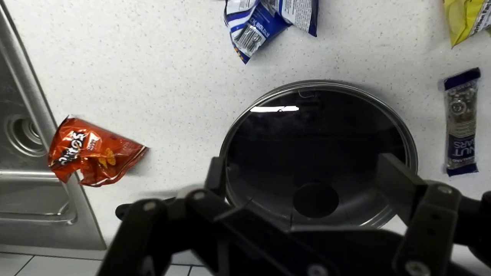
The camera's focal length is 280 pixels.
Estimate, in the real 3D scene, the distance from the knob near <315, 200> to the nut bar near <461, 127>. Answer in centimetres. 23.3 centimetres
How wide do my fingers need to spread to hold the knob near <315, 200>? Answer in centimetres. 5.8 centimetres
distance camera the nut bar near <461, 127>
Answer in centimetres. 39.0 centimetres
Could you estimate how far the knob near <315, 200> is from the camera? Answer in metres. 0.360 metres
